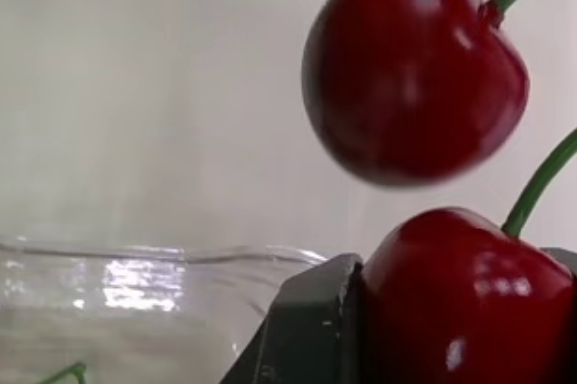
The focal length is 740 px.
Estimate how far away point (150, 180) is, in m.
0.233
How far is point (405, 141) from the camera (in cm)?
10.0
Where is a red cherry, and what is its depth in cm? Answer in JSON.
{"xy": [413, 73], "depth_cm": 9.2}
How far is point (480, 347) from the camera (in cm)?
7.7
